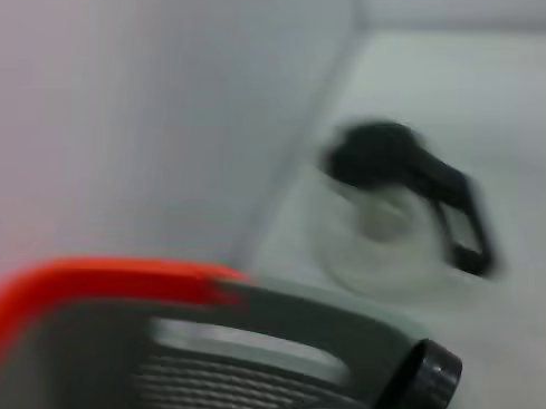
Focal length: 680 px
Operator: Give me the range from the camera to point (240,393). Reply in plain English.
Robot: The range from the camera to point (240,393) is 16.4 inches.
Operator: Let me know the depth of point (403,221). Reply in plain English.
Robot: The z-distance from the camera to point (403,221) is 21.2 inches.
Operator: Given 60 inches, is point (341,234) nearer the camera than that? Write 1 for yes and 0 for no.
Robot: 1
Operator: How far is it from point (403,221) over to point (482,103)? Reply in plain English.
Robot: Point (403,221) and point (482,103) are 10.3 inches apart.
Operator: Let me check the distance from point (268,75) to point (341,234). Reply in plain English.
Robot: Measured in 3D, the distance from point (268,75) to point (341,234) is 6.9 inches.
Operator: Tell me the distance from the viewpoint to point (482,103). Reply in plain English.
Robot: Point (482,103) lies at roughly 28.8 inches from the camera.
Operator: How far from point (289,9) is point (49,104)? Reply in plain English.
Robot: The distance from point (49,104) to point (289,9) is 13.9 inches.
